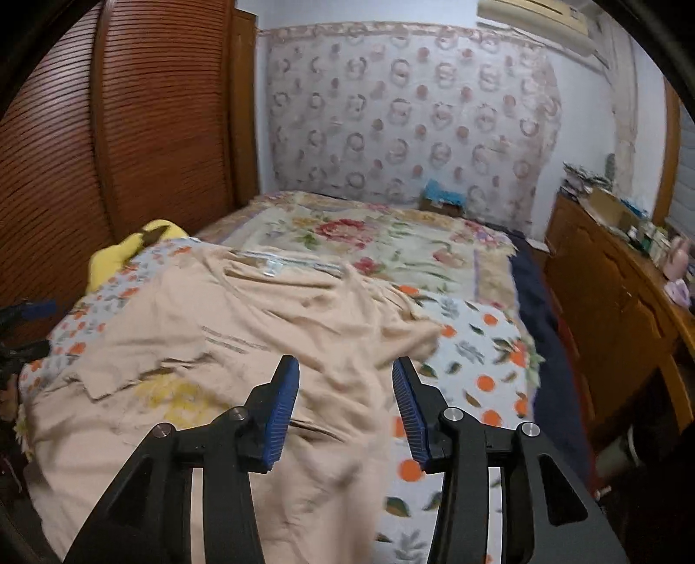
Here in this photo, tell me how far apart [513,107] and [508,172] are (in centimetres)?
49.4

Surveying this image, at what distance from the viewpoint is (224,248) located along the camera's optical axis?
1.326 ft

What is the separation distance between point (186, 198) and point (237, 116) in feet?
1.656

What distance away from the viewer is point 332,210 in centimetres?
123.9

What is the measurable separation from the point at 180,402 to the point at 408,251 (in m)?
0.878

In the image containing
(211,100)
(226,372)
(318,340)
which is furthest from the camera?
(211,100)

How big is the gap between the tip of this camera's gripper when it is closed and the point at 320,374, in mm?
125

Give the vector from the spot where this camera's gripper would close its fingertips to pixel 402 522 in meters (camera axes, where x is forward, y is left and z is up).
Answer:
(0.009, -0.039, -0.126)

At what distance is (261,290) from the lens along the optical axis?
1.121 feet

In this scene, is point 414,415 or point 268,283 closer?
point 414,415

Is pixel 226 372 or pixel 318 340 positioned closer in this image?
pixel 226 372

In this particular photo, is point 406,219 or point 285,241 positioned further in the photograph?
point 406,219

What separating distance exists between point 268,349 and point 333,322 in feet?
0.253

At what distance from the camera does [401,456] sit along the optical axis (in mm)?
183

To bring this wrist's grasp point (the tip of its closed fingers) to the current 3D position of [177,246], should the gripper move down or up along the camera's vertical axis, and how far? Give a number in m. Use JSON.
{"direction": "up", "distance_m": 0.133}

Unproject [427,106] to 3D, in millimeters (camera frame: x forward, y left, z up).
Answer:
(1456, -552, 1290)

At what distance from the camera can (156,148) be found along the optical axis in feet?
2.358

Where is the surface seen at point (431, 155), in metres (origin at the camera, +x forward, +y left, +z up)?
(1.659, -0.597, 0.984)

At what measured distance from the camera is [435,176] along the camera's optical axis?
5.689ft

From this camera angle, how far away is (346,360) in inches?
10.21

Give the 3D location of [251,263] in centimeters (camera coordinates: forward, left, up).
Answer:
(38.7, 14.3, 4.8)

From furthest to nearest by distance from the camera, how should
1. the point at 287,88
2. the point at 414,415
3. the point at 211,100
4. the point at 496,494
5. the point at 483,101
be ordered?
the point at 287,88, the point at 483,101, the point at 211,100, the point at 496,494, the point at 414,415

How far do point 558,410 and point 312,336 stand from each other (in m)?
0.599

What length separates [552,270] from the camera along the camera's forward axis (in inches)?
58.23

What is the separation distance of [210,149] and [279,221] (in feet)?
1.647

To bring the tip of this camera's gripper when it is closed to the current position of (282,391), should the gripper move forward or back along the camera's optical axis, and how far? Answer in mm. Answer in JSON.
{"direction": "back", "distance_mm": 38}

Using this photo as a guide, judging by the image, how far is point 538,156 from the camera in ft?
4.408
